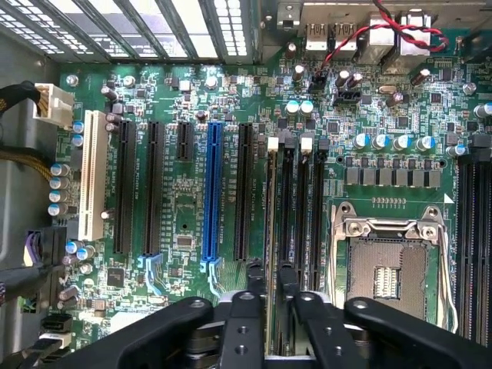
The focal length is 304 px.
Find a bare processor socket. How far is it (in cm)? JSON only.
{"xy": [386, 274], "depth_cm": 19.5}
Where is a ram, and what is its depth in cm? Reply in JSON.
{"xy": [271, 207], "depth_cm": 20.1}
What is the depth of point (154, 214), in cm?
20.2
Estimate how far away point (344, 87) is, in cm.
20.0
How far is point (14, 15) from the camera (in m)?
0.158
